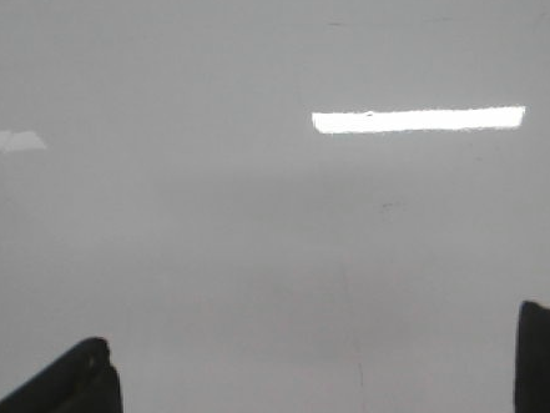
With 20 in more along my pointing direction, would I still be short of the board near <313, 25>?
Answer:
no
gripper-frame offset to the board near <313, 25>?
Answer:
0.1 in left, 1.8 in up, 9.8 in forward
